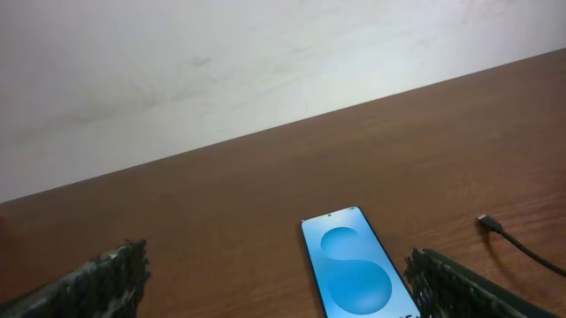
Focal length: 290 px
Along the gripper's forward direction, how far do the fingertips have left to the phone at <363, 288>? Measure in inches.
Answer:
4.4 in
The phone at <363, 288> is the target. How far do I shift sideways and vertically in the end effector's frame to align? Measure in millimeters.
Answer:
Right: 73 mm, down: 149 mm
